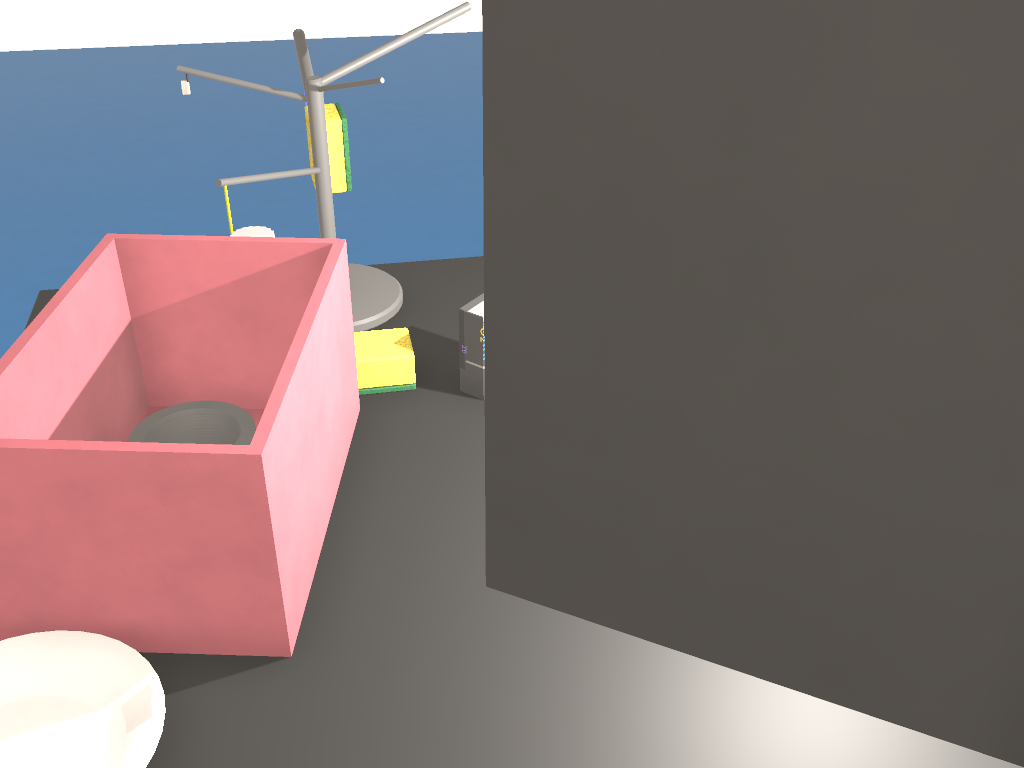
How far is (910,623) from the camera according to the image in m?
0.46

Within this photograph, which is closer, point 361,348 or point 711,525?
point 711,525

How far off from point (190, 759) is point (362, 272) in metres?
0.63

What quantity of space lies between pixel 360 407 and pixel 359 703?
1.127 ft

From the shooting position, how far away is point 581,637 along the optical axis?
2.396 ft

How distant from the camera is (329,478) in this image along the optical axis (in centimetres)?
83.0

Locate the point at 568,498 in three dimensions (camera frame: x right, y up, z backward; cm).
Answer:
(2.7, -5.5, -50.8)

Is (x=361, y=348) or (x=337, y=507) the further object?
(x=361, y=348)

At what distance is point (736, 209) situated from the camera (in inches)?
15.71

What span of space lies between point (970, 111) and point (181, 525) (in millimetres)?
502

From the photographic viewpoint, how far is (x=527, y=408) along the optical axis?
49.1 centimetres

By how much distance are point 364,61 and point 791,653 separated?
73.5cm

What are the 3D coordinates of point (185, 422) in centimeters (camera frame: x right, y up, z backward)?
(-27.2, -3.2, -87.7)

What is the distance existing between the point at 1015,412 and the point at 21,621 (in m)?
0.62

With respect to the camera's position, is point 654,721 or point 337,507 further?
point 337,507

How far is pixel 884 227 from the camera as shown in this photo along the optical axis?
0.38 meters

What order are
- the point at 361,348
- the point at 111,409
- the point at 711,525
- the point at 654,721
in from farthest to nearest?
the point at 361,348 > the point at 111,409 > the point at 654,721 > the point at 711,525

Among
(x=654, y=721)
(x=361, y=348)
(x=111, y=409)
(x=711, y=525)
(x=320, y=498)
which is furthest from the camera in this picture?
(x=361, y=348)

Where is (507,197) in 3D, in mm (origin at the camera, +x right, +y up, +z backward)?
(-2, 78, -439)

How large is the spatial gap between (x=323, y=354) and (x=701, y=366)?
41.8 cm

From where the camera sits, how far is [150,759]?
2.020 ft

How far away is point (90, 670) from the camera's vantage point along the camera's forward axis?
68.6 cm

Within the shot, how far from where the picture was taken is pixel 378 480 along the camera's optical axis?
2.875 ft
